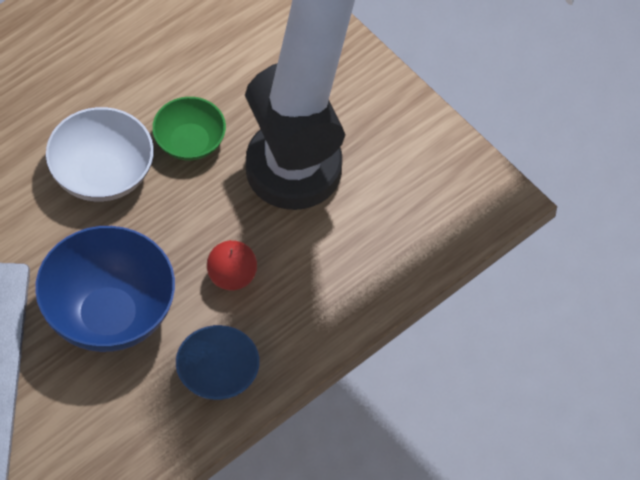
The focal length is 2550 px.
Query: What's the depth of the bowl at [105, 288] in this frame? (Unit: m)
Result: Seen from the camera, the bowl at [105, 288] lies at a depth of 3.26 m.
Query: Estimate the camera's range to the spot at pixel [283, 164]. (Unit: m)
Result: The distance between the lens and the spot at pixel [283, 164] is 3.24 m.
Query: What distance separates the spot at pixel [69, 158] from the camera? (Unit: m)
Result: The distance between the camera and the spot at pixel [69, 158] comes out to 3.36 m.
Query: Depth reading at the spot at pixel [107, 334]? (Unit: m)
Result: The scene depth at the spot at pixel [107, 334] is 3.23 m.
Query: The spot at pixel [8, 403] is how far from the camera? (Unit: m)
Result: The spot at pixel [8, 403] sits 3.16 m from the camera.
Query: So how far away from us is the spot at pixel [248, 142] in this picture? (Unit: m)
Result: The scene depth at the spot at pixel [248, 142] is 3.39 m.
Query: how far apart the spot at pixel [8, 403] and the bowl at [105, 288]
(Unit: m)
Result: Measured in 3D, the distance from the spot at pixel [8, 403] to the bowl at [105, 288] is 0.20 m.
